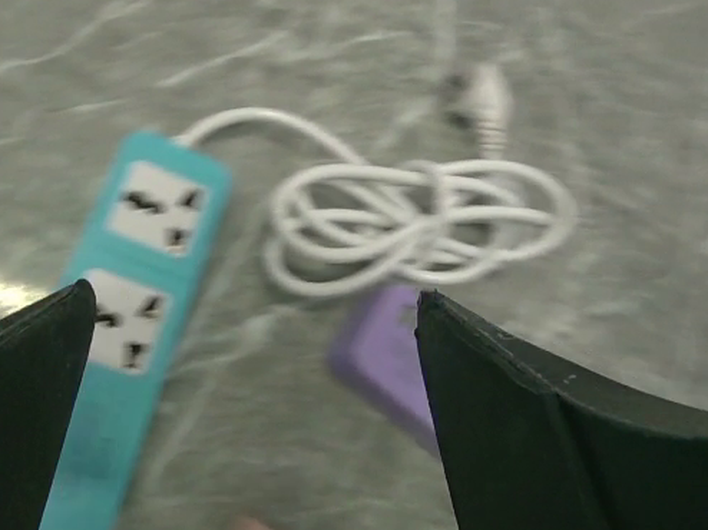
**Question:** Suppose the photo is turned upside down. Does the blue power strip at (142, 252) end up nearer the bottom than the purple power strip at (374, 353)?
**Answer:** yes

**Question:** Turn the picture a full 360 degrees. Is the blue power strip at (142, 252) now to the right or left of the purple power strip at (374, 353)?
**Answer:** left

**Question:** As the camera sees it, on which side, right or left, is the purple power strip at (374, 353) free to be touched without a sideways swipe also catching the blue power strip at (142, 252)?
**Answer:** right

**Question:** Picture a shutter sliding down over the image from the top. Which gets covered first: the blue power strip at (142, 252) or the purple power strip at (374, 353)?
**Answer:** the blue power strip

